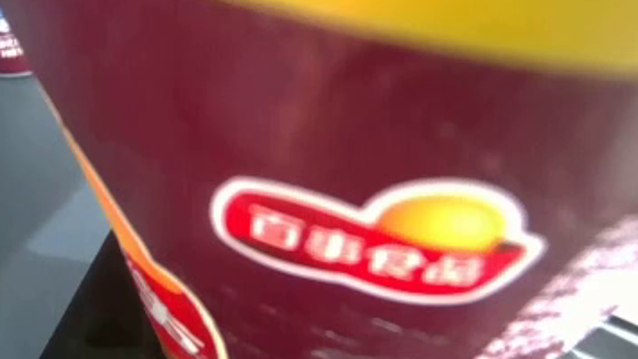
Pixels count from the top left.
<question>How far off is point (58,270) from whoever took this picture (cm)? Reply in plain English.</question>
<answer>Roughly 24.0 cm from the viewpoint.</answer>
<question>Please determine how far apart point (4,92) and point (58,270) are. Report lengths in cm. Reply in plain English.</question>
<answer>About 10.5 cm, straight-line.</answer>
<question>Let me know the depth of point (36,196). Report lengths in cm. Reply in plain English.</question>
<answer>25.7 cm from the camera.</answer>
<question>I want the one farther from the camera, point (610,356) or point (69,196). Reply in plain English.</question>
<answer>That's point (610,356).</answer>
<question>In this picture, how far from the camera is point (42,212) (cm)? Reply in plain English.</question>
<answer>Close to 25.3 cm.</answer>
